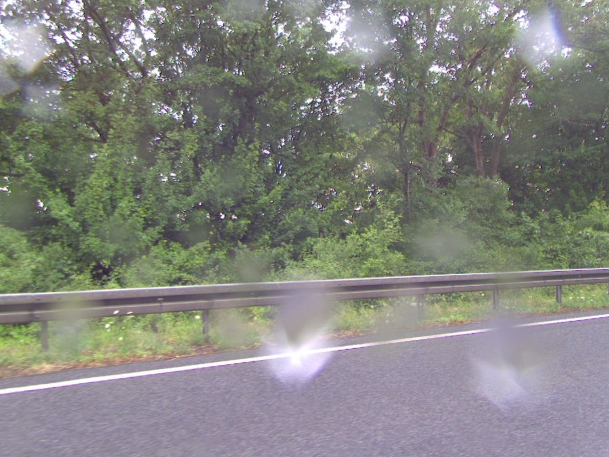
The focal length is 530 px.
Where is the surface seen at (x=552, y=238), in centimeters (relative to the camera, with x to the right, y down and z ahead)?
(718, 27, 1634)

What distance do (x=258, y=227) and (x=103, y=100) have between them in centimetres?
403

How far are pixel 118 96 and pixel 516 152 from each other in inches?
555

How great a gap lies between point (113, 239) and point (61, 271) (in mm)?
1024

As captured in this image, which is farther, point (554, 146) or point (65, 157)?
point (554, 146)

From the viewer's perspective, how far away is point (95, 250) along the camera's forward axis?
8.59 meters

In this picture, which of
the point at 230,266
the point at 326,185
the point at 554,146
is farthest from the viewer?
the point at 554,146

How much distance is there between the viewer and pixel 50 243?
812 cm

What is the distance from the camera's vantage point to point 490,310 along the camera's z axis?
9.72 metres

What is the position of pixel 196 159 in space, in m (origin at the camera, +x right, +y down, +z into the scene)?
(-2.36, -1.44, 11.31)

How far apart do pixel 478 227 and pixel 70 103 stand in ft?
36.0

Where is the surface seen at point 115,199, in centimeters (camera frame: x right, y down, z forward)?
(-348, -52, 944)

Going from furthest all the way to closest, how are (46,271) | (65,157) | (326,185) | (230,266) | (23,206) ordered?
(326,185), (23,206), (230,266), (65,157), (46,271)

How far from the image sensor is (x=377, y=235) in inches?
425

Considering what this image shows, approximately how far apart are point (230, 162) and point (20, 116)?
431 centimetres

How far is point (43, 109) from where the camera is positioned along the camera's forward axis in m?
9.37

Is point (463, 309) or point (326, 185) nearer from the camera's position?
point (463, 309)

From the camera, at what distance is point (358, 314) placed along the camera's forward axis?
8.20 metres

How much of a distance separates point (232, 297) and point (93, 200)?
348 cm

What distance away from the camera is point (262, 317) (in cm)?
869

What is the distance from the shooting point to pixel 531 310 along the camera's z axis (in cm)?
982

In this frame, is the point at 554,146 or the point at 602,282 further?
the point at 554,146

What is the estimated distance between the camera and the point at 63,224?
9.85m
